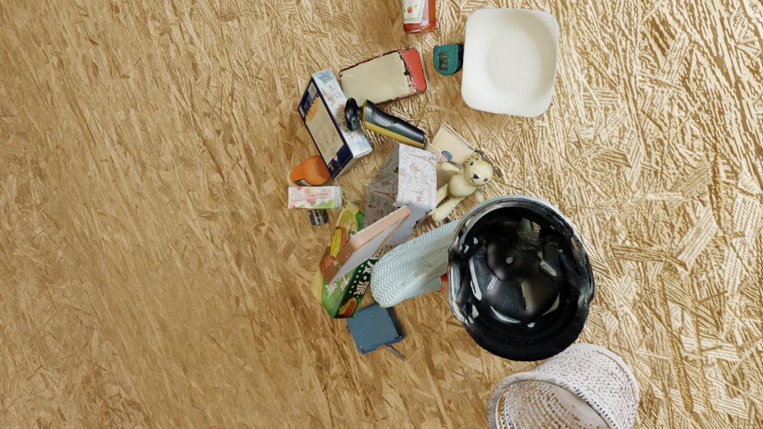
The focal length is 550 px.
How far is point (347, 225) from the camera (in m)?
1.148
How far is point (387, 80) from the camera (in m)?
0.989
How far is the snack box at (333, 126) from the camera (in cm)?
112.4
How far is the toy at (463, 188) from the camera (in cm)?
98.7
